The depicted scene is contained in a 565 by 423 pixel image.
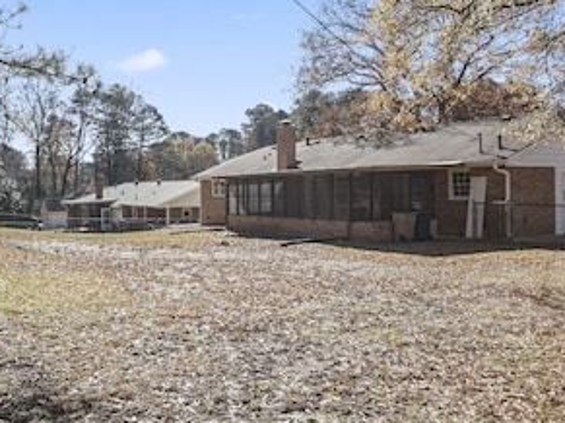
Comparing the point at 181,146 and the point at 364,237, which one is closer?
the point at 364,237

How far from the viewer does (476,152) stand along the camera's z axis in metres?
16.6

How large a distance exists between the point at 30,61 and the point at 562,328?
245 inches

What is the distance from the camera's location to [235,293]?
27.7 ft

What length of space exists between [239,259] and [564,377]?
8642mm

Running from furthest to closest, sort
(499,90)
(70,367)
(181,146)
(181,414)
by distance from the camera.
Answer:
1. (181,146)
2. (499,90)
3. (70,367)
4. (181,414)

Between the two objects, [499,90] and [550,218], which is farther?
[499,90]

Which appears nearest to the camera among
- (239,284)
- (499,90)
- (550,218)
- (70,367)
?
(70,367)

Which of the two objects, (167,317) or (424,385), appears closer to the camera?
(424,385)

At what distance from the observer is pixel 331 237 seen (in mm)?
19358

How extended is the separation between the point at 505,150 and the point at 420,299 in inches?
379

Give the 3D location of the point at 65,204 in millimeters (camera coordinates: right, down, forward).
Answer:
(-14483, -459, 37573)

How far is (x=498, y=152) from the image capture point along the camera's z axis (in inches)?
644

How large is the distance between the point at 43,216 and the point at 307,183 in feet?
72.8

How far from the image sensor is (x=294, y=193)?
2222 cm

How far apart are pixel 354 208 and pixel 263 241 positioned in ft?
10.9

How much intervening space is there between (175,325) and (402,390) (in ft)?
8.94

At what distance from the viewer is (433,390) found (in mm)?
4645

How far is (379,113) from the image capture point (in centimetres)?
2702

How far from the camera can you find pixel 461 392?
4.62 m

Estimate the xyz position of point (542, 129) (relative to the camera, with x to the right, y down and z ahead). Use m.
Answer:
(5.48, -1.78, 13.10)

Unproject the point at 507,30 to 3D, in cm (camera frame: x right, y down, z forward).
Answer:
(366, -301, 1002)

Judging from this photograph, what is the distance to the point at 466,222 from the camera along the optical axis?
57.8 ft
